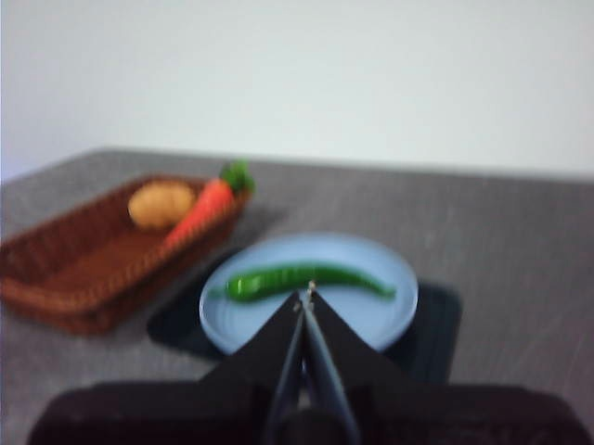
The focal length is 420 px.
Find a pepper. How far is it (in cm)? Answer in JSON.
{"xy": [252, 285], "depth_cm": 40.4}
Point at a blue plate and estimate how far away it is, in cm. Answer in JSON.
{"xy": [380, 320], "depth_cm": 38.0}
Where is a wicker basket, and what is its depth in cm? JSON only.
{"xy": [79, 271], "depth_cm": 48.8}
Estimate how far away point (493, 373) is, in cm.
32.6
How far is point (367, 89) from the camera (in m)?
0.73
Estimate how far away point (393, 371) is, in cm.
8.5
